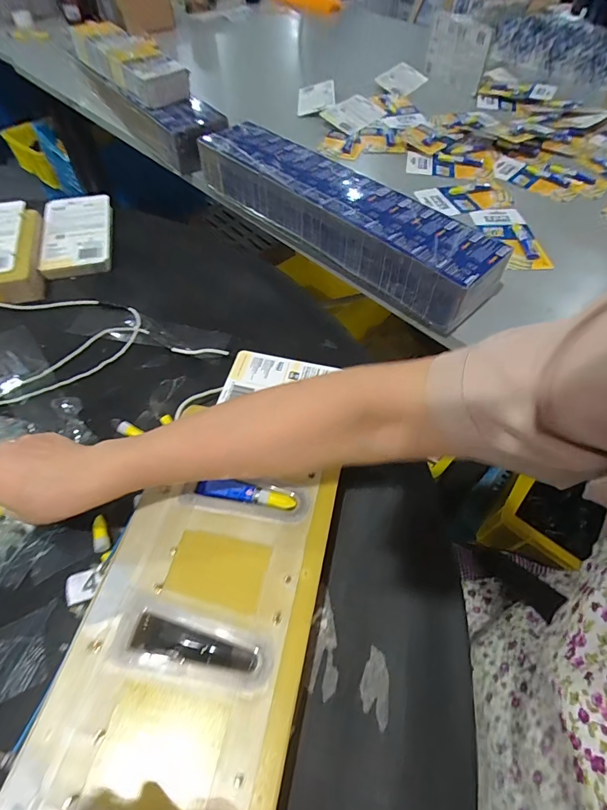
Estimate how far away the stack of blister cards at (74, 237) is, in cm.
61.4
